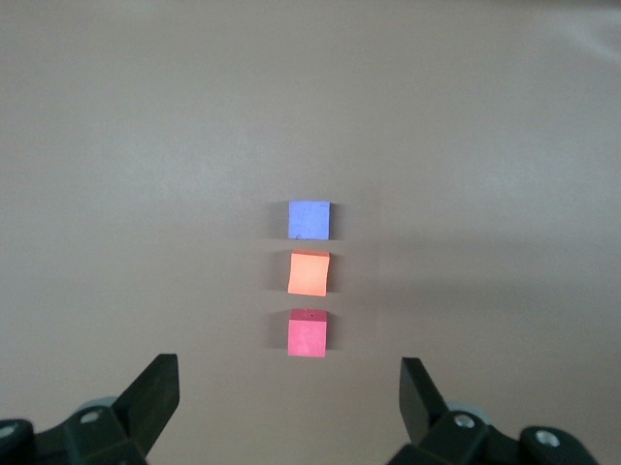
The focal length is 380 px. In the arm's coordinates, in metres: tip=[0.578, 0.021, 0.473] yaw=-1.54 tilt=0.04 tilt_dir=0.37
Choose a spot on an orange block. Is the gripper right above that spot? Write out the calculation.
Orange block: at (309, 263)
Where the gripper would land: (311, 262)
Gap right in the picture ≈ -0.004 m
Gap up in the picture ≈ -0.001 m
Picture right, in the arm's axes = (cos(yaw), sin(yaw)) = (cos(-1.54), sin(-1.54)) = (0.031, -1.000)
Picture up, in the arm's axes = (-sin(yaw), cos(yaw)) = (1.000, 0.031)
Move = gap right × picture right + gap up × picture up = -0.004 × (0.031, -1.000) + (-0.001) × (1.000, 0.031) = (-0.001, 0.004) m
New position = tip + move = (0.578, 0.021) + (-0.001, 0.004) = (0.577, 0.025) m
Length of the move = √((-0.001)² + 0.004²) = 0.004 m
Lined up (within 0.02 m)? 0.004 < 0.02, so yes
